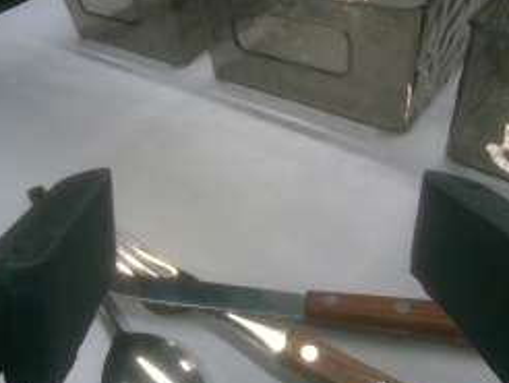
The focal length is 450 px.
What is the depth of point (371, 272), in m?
0.20
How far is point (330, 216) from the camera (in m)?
0.23
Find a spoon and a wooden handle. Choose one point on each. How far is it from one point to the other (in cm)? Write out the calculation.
Spoon: at (152, 377), depth ≈ 17.7 cm
Wooden handle: at (414, 315), depth ≈ 16.7 cm
Offset in the image plane ≈ 10.4 cm
Depth offset = 17.7 - 16.7 = 1.0 cm
Straight-line distance = √(offset in the image plane² + depth offset²) = √(10.4² + 1.0²) = 10.4 cm
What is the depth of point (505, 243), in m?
0.07
